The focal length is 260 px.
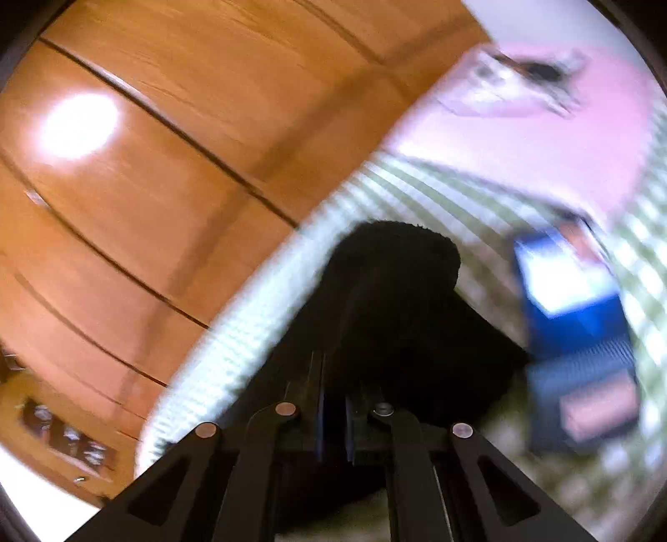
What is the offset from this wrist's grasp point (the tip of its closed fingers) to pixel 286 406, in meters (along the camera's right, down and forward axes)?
(-0.016, 0.002, -0.054)

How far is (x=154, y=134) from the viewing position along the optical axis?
378 millimetres

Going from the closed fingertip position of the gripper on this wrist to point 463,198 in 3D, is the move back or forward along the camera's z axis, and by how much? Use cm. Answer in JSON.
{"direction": "forward", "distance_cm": 11.8}

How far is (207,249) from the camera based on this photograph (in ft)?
1.842

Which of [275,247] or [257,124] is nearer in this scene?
[257,124]

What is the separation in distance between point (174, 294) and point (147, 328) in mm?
175

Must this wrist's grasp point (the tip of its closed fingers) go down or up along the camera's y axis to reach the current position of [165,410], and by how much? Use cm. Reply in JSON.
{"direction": "down", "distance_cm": 39.7}

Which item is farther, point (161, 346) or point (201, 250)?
point (161, 346)

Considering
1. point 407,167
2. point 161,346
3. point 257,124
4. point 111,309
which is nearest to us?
point 407,167

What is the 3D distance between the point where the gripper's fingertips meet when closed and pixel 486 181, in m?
0.251

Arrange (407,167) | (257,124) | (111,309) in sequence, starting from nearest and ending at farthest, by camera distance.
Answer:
(407,167) → (257,124) → (111,309)

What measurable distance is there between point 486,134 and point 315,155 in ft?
1.188

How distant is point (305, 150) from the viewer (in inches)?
19.45

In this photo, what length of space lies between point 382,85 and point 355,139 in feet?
0.497

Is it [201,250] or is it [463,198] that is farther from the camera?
[201,250]

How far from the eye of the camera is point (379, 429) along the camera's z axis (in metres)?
0.069

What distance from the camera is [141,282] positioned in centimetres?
55.0

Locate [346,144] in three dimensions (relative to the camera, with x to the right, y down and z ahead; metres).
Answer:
(0.033, -0.312, 0.504)

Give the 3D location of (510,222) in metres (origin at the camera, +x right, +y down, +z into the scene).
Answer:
(0.161, -0.058, 0.185)

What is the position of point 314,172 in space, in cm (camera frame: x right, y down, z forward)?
(-3.7, -25.1, 52.6)

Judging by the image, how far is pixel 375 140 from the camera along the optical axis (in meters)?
0.508

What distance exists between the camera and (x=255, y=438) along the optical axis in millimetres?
61

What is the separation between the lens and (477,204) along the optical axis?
22.7 cm

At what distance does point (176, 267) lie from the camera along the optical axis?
56.2 cm

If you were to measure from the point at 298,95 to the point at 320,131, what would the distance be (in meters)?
0.097

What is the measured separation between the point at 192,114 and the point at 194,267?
1.206 feet

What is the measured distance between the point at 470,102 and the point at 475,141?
12.4cm
